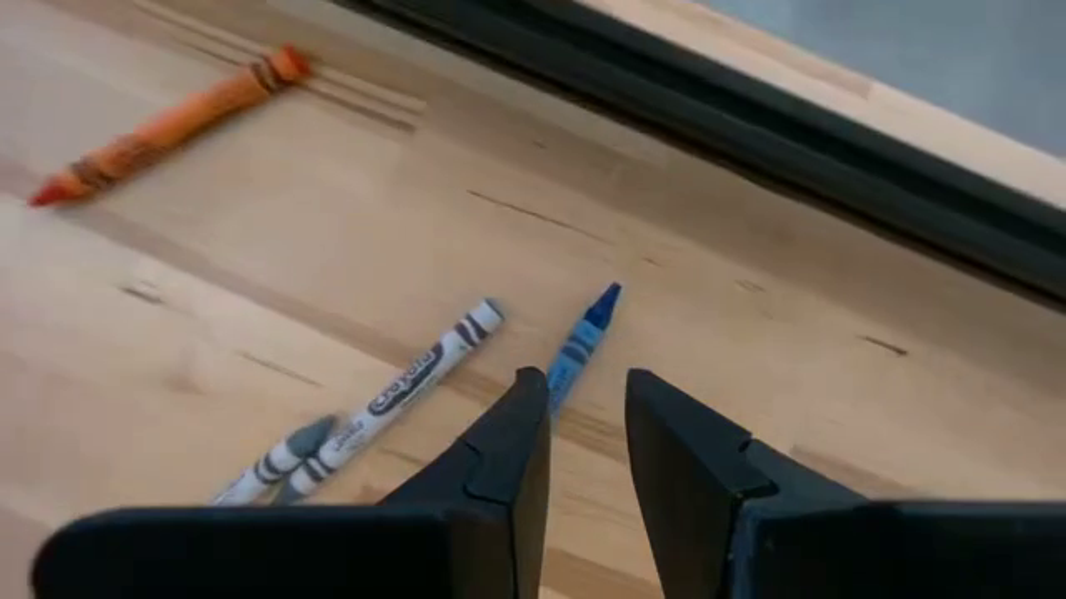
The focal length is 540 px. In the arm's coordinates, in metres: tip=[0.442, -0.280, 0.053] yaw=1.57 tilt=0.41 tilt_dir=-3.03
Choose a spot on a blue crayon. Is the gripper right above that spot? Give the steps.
Blue crayon: pixel (582, 340)
Going straight down, the gripper lands at: (587, 369)
Gap right in the picture ~ -0.002 m
Gap up in the picture ~ 0.009 m
Picture right, in the arm's axes = (cos(yaw), sin(yaw)) = (cos(1.57), sin(1.57)) = (0.001, 1.000)
Picture up, in the arm's axes = (-sin(yaw), cos(yaw)) = (-1.000, 0.001)
Move = gap right * picture right + gap up * picture up = -0.002 * (0.001, 1.000) + 0.009 * (-1.000, 0.001) = (-0.009, -0.002) m
Goal = tip + move = (0.442, -0.280) + (-0.009, -0.002) = (0.433, -0.282) m
Distance to move = sqrt((-0.009)**2 + (-0.002)**2) = 0.009 m
Lined up (within 0.02 m)? 0.009 < 0.02, so yes
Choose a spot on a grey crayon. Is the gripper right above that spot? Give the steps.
Grey crayon: pixel (408, 386)
Going straight down, the gripper lands at: (587, 369)
Gap right in the picture ~ -0.054 m
Gap up in the picture ~ -0.006 m
Picture right, in the arm's axes = (cos(yaw), sin(yaw)) = (cos(1.57), sin(1.57)) = (0.001, 1.000)
Picture up, in the arm's axes = (-sin(yaw), cos(yaw)) = (-1.000, 0.001)
Move = gap right * picture right + gap up * picture up = -0.054 * (0.001, 1.000) + (-0.006) * (-1.000, 0.001) = (0.006, -0.054) m
Goal = tip + move = (0.442, -0.280) + (0.006, -0.054) = (0.448, -0.334) m
Distance to move = sqrt(0.006**2 + (-0.054)**2) = 0.054 m
Lined up (within 0.02 m)? 0.054 >= 0.02, so no
